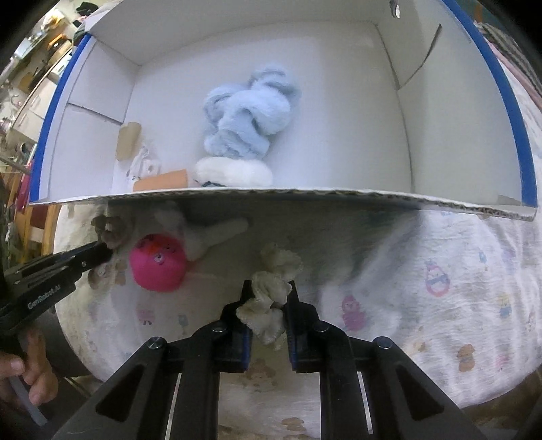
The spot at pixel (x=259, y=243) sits 15.2 centimeters from the camera.
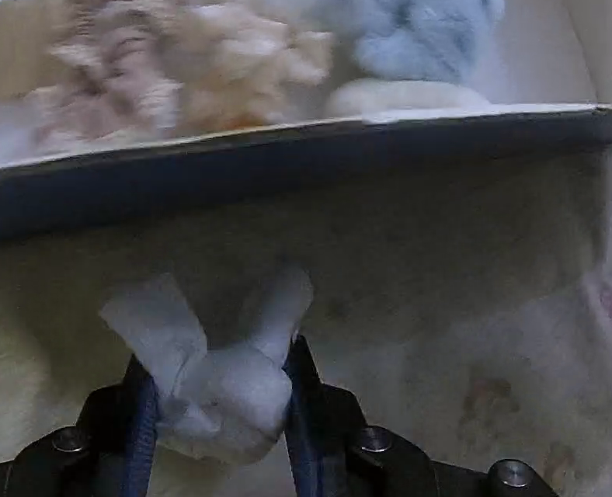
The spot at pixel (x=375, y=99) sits 15.8 centimeters from the camera.
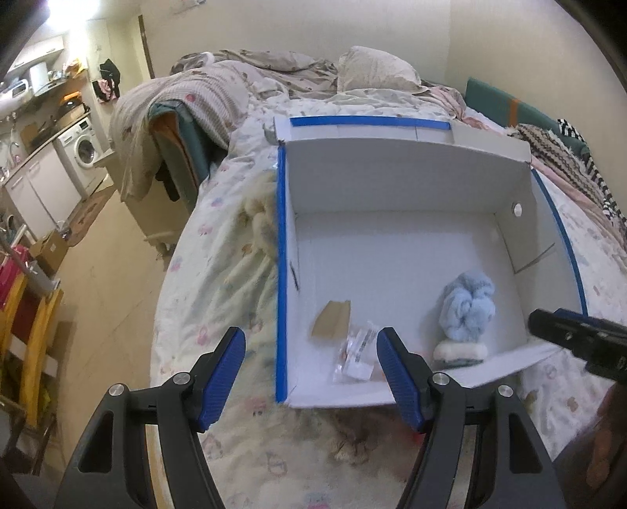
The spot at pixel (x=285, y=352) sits 14.7 centimeters from the camera.
